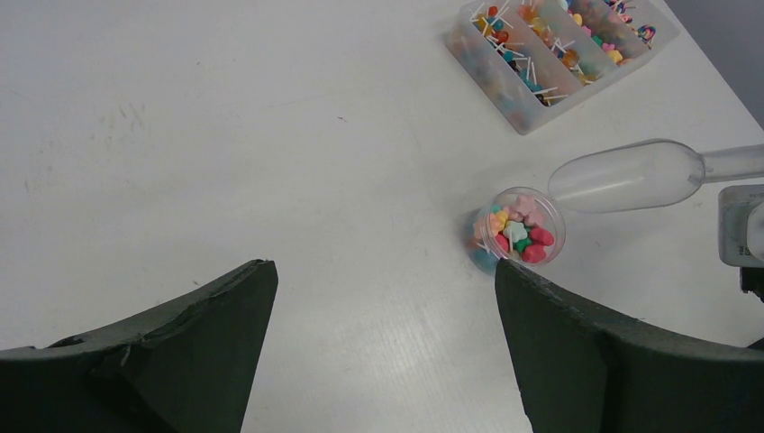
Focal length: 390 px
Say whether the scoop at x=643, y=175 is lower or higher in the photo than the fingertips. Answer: higher
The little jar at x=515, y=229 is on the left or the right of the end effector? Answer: right
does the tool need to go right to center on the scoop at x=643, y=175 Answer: yes
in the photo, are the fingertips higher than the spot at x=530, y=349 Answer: yes
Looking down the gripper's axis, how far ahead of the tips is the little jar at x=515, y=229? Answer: 6.4 inches
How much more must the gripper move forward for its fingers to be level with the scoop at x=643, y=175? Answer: 6.9 inches
